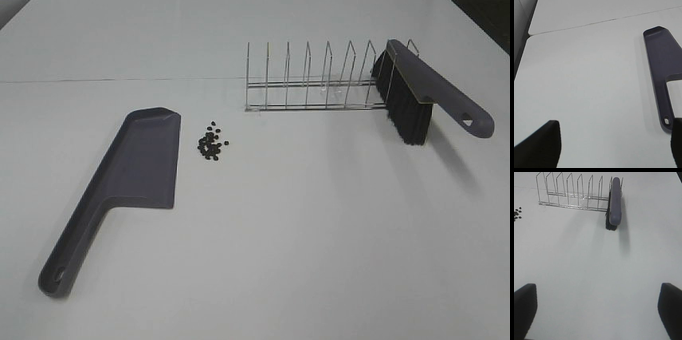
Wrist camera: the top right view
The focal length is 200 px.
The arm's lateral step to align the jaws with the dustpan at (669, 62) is 14.4 centimetres right.
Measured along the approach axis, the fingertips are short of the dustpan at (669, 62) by 38.1 centimetres.
